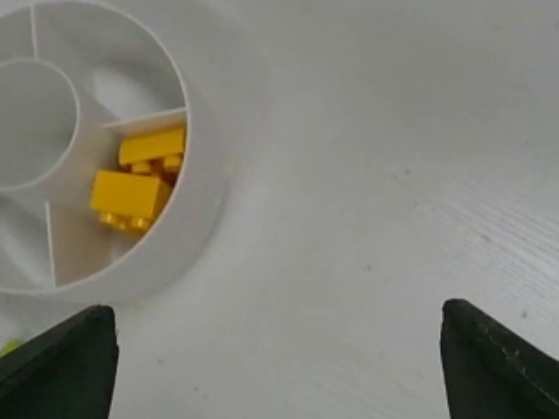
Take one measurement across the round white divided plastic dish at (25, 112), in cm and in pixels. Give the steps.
Actual size ≈ 15.1 cm
Edge pixels: (66, 2), (66, 299)
Size in pixels = 299 − 2 = 297 px
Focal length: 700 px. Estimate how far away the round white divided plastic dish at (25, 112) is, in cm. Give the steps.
Depth = focal length × actual size / size in pixels = 700 × 15.1 / 297 = 35.6 cm
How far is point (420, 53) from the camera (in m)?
0.414
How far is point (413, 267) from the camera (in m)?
0.391
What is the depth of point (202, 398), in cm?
39.4
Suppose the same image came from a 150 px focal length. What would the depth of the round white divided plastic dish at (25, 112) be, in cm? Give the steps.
Depth = focal length × actual size / size in pixels = 150 × 15.1 / 297 = 7.6 cm
